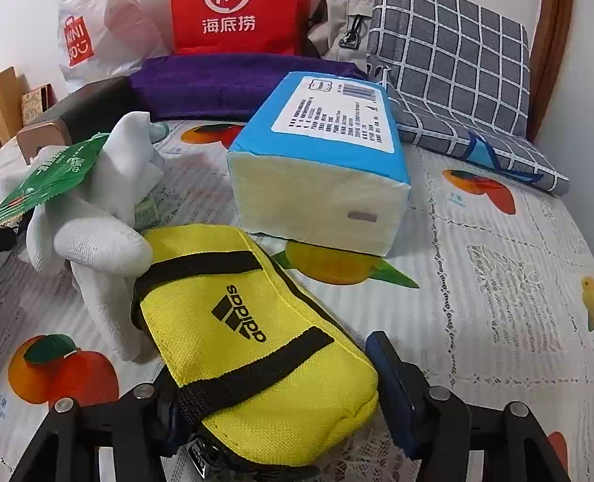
In the actual world, the surface at (83, 90) is how far from the surface at (206, 427)?
Answer: 334 mm
Do you think the surface at (83, 90) or the surface at (206, 427) is closer to the camera?
Answer: the surface at (206, 427)
Find the depth of the surface at (197, 187).
Answer: 198 mm
Need the farther of the surface at (402, 103) and the surface at (285, 350) from the camera.
Answer: the surface at (402, 103)
Calculate the distance from the surface at (197, 187) to the surface at (140, 390).
Answer: 155 mm
The surface at (419, 205) nearer to the lens than the surface at (140, 390)?
Answer: nope
Please compute the straight-line distance between the surface at (285, 350) and the surface at (402, 103).
Answer: 307 mm
